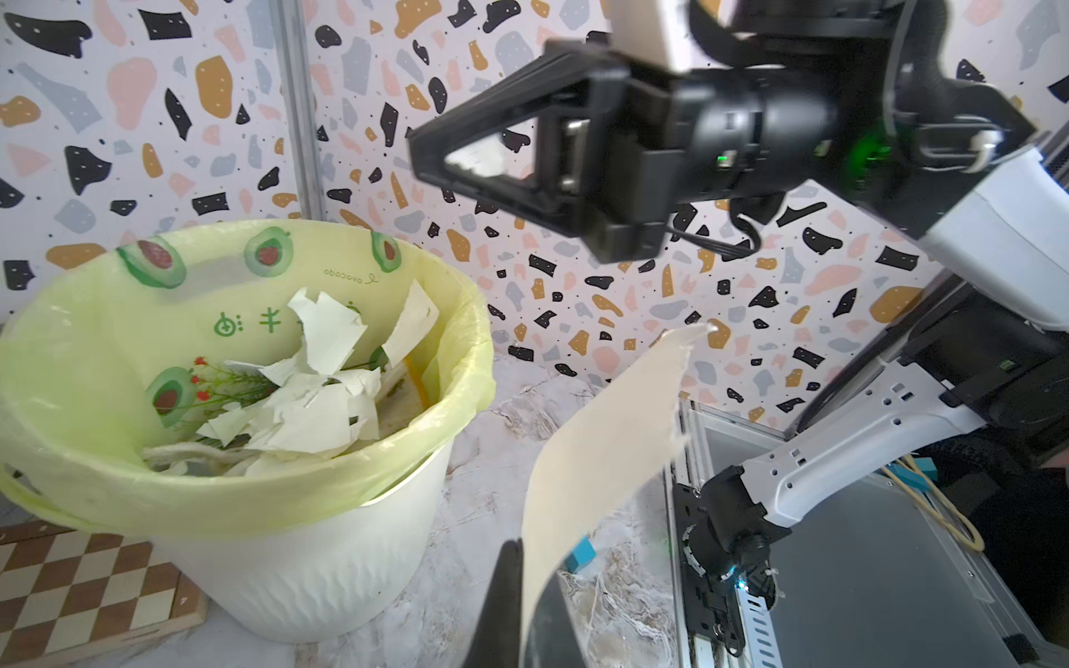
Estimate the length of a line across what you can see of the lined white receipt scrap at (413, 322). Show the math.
Actual size ≈ 7.1 cm
Endpoints: (392, 367), (427, 295)
Apparent size = √((427 - 392)² + (367 - 295)²) = 80 px
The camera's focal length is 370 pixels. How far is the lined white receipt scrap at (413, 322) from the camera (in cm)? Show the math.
Distance from the camera = focal length × actual size / apparent size = 370 × 7.1 / 80 = 32.8 cm
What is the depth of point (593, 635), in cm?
42.2
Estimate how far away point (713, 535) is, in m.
0.469
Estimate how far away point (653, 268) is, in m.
0.629
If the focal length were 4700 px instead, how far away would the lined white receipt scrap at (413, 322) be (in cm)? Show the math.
Distance from the camera = focal length × actual size / apparent size = 4700 × 7.1 / 80 = 417.1 cm
